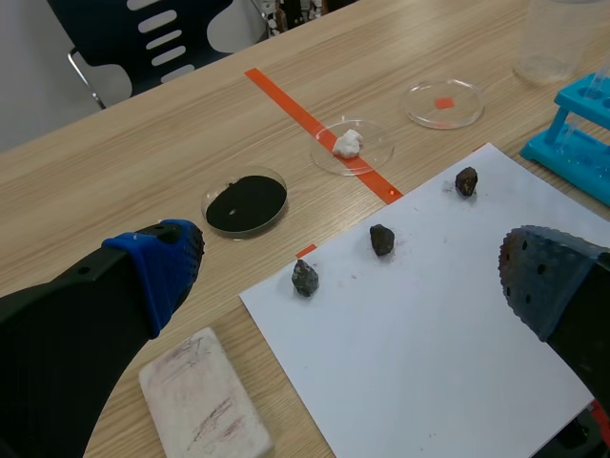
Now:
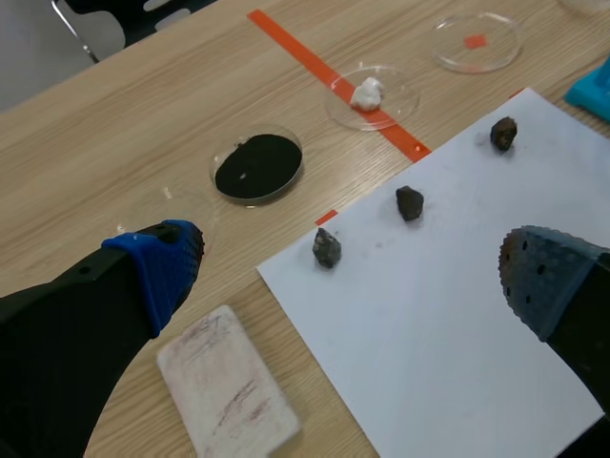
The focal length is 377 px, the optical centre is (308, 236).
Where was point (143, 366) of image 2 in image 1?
[124, 385]
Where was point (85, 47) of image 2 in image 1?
[94, 94]
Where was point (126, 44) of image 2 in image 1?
[132, 93]
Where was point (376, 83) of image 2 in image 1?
[356, 135]
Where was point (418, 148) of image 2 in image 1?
[392, 192]
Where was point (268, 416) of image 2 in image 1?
[241, 432]
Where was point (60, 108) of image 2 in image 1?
[67, 146]
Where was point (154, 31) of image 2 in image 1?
[160, 83]
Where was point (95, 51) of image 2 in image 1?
[103, 98]
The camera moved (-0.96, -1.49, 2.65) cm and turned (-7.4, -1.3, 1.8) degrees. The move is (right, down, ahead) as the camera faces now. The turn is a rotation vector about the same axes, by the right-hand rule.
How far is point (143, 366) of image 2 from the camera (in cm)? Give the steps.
In image 1: (124, 385)
Lens distortion: small
Without the rotation = (124, 385) rotated by (7.4, 1.3, -1.8) degrees = (146, 335)
Parallax in y = 335 - 366 = -31 px
Pixels from centre = 335 - 236 = 99 px
Depth = (focal length * move down - pixels from centre * move ahead) / parallax = (377 * (-1.49) - 99 * 2.65) / (-31) = (-561.73 - 262.35) / (-31) = -824.08 / (-31) = 26.6 cm
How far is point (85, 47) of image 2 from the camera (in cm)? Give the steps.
In image 1: (94, 94)
Lens distortion: small
Without the rotation = (94, 94) rotated by (7.4, 1.3, -1.8) degrees = (88, 45)
Parallax in x = 88 - 85 = 3 px, too small to triangulate
Depth by eye ~ 83.1 cm
